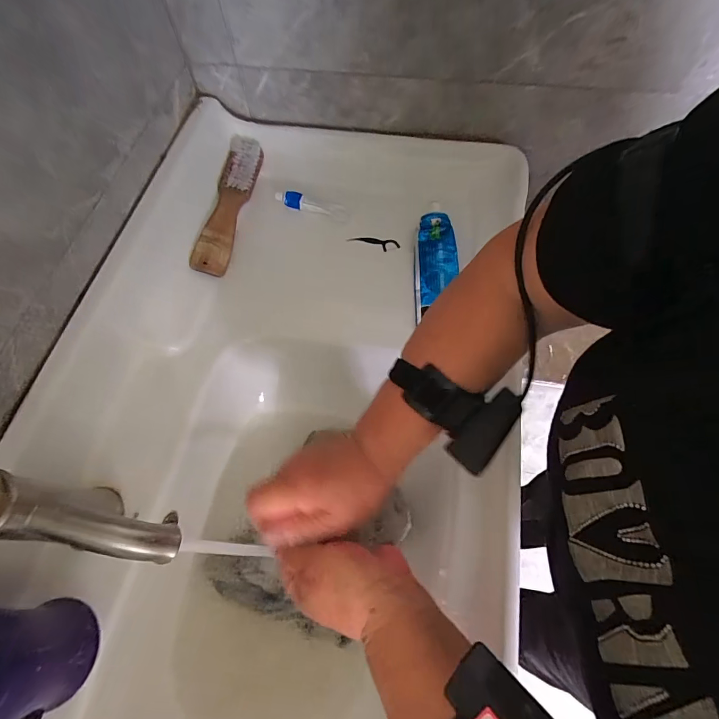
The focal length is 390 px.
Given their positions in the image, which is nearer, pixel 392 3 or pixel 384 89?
pixel 392 3

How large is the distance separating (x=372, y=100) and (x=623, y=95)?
305mm

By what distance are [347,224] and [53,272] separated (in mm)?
335

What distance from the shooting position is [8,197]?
319 millimetres

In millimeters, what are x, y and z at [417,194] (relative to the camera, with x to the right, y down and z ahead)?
(77, -220, 524)

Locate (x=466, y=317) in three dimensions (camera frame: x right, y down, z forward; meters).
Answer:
(0.079, -0.031, 0.291)

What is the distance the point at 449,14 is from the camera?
1.389ft

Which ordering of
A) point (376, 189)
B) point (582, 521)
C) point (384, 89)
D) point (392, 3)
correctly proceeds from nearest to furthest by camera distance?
1. point (582, 521)
2. point (392, 3)
3. point (384, 89)
4. point (376, 189)

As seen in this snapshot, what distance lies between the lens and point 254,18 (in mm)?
436

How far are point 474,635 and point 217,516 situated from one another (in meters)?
0.302

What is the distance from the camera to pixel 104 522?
0.968ft

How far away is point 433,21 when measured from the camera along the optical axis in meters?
0.429

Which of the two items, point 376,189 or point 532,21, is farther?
point 376,189

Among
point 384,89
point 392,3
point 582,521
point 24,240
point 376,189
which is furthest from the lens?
point 376,189

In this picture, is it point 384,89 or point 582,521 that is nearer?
point 582,521

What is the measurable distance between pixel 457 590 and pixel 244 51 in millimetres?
637

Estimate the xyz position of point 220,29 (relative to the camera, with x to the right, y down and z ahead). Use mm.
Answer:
(-159, -379, 451)

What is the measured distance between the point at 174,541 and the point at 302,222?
16.06 inches

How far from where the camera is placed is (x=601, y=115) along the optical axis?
1.636 ft

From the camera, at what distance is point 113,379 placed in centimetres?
44.2

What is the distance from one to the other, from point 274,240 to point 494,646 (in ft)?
1.682

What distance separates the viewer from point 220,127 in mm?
549

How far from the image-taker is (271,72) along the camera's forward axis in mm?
487
